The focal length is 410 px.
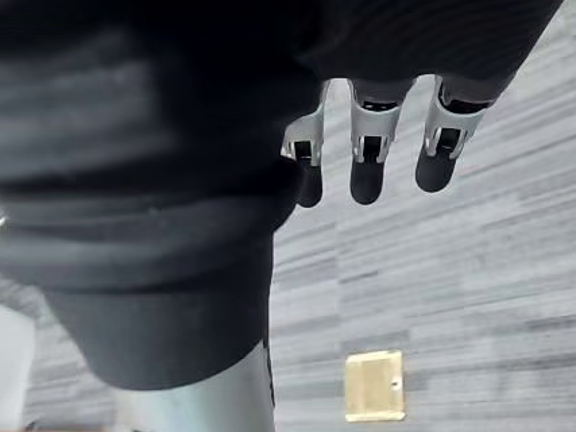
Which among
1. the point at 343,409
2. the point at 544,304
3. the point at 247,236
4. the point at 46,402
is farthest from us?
the point at 46,402

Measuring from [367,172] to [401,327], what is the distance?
0.60 metres

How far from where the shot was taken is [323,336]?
0.81 meters

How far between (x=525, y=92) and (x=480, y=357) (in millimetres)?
491

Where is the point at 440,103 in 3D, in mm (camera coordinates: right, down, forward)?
(50, -36, 135)

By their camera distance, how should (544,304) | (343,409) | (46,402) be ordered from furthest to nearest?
(46,402) → (343,409) → (544,304)

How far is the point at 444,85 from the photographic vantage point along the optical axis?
0.12m

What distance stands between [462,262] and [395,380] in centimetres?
23.7

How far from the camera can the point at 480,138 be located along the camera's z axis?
77.1 centimetres

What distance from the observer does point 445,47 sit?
0.07m

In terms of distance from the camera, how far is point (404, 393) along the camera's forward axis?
25.95 inches

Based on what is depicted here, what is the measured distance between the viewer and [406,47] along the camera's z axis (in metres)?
0.07

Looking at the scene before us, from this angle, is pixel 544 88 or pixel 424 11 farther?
pixel 544 88

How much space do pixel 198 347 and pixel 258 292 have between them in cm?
1.2

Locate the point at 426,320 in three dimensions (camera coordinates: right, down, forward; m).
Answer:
(0.245, 0.184, 0.687)

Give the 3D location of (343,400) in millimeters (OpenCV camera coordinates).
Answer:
(102, 342, 719)

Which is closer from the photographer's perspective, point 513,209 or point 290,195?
point 290,195

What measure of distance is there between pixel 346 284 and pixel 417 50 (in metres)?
0.78

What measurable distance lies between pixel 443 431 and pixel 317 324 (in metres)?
0.32

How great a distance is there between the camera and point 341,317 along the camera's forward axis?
799 mm

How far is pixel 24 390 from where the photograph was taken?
1537 millimetres

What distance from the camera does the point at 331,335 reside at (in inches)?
31.35

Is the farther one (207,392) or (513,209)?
(513,209)
